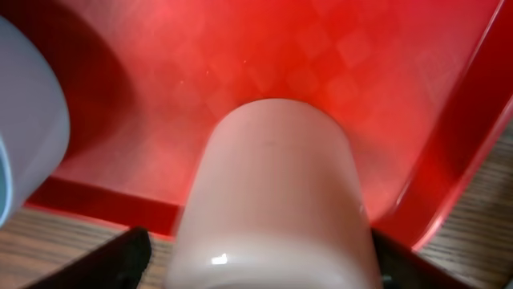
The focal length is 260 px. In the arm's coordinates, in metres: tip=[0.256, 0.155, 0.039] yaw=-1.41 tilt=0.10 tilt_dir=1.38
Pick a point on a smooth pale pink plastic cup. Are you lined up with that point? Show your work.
Smooth pale pink plastic cup: pixel (272, 193)
Spot straight below the gripper: (262, 173)
Gap right in the image: about 0.006 m
Gap up in the image: about 0.027 m (as if seen from straight overhead; perspective puts the point's pixel below the landing spot)
Image right, in the arm's axes = (cos(yaw), sin(yaw)) = (cos(-1.41), sin(-1.41)) = (0.160, -0.987)
Image up, in the arm's axes = (-sin(yaw), cos(yaw)) = (0.987, 0.160)
Move = gap right * image right + gap up * image up = 0.006 * (0.160, -0.987) + 0.027 * (0.987, 0.160) = (0.028, -0.002) m
Target = tip + move = (0.256, 0.155) + (0.028, -0.002) = (0.284, 0.153) m
Distance to move = sqrt(0.028^2 + (-0.002)^2) = 0.028 m
Lined up (within 0.02 m)? 0.028 >= 0.02, so no
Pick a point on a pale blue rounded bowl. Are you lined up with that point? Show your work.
Pale blue rounded bowl: pixel (28, 128)
Spot straight below the gripper: (262, 173)
Gap right in the image: about -0.099 m
Gap up in the image: about 0.032 m
Image right, in the arm's axes = (cos(yaw), sin(yaw)) = (cos(-1.41), sin(-1.41)) = (0.160, -0.987)
Image up, in the arm's axes = (-sin(yaw), cos(yaw)) = (0.987, 0.160)
Move = gap right * image right + gap up * image up = -0.099 * (0.160, -0.987) + 0.032 * (0.987, 0.160) = (0.016, 0.103) m
Target = tip + move = (0.256, 0.155) + (0.016, 0.103) = (0.272, 0.258) m
Distance to move = sqrt(0.016^2 + 0.103^2) = 0.104 m
Lined up (within 0.02 m)? 0.104 >= 0.02, so no
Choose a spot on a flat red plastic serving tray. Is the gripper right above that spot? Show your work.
Flat red plastic serving tray: pixel (241, 63)
Spot straight below the gripper: (262, 173)
Gap right in the image: about -0.010 m
Gap up in the image: about 0.056 m
Image right, in the arm's axes = (cos(yaw), sin(yaw)) = (cos(-1.41), sin(-1.41)) = (0.160, -0.987)
Image up, in the arm's axes = (-sin(yaw), cos(yaw)) = (0.987, 0.160)
Move = gap right * image right + gap up * image up = -0.010 * (0.160, -0.987) + 0.056 * (0.987, 0.160) = (0.054, 0.019) m
Target = tip + move = (0.256, 0.155) + (0.054, 0.019) = (0.310, 0.174) m
Distance to move = sqrt(0.054^2 + 0.019^2) = 0.057 m
Lined up (within 0.02 m)? 0.057 >= 0.02, so no
